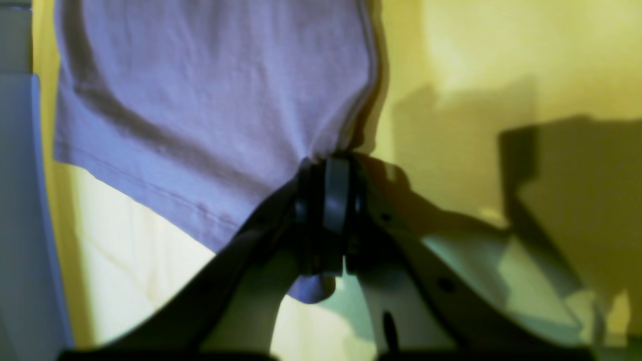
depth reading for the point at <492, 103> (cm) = 9.1
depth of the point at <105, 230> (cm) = 30.1
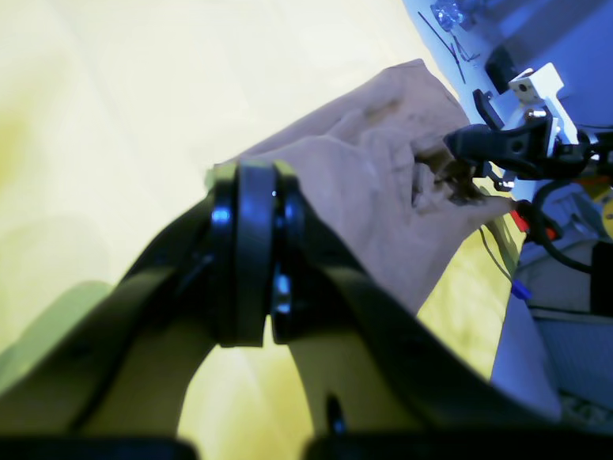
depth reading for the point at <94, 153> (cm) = 17.4
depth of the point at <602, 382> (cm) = 149.2
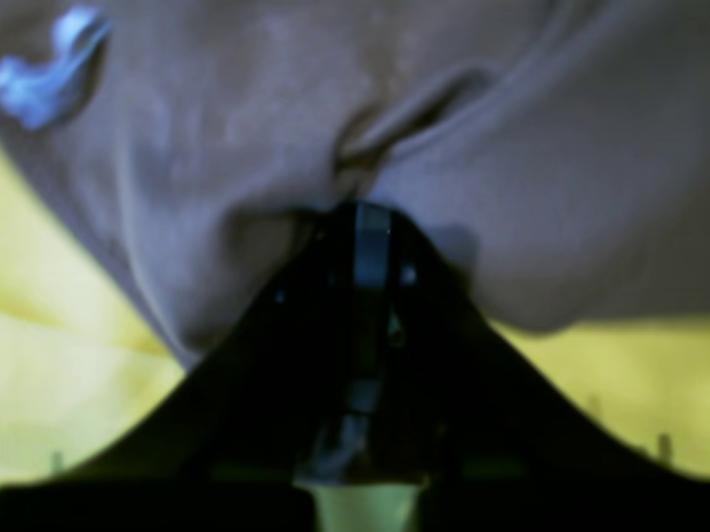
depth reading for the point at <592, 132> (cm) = 11.1
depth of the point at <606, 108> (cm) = 11.1
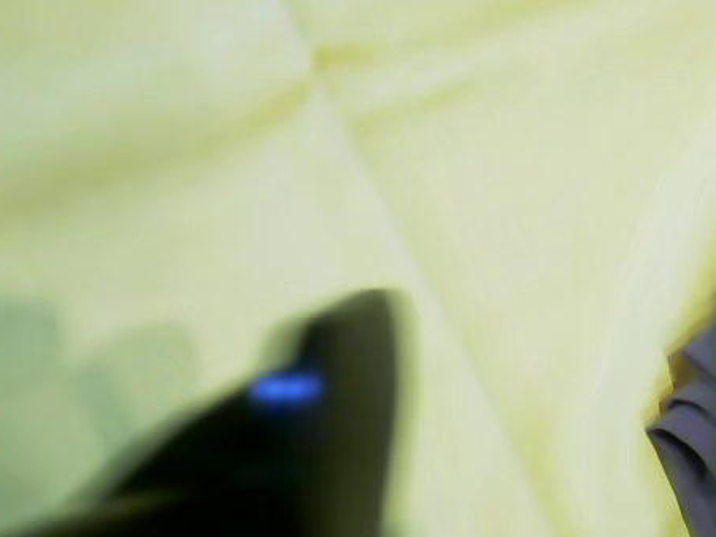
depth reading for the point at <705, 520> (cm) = 29.9
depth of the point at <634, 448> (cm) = 31.0
